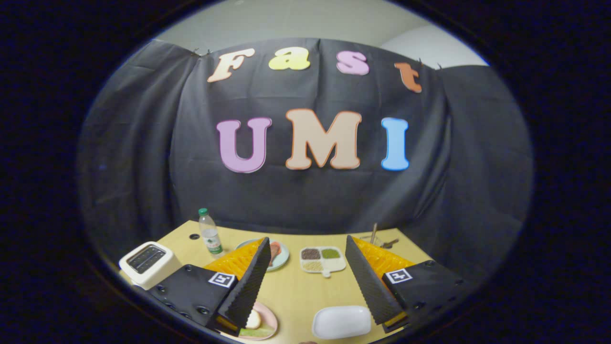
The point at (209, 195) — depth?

~0.760 m

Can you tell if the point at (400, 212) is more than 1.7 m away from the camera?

Nope

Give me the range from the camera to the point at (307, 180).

~0.767 m

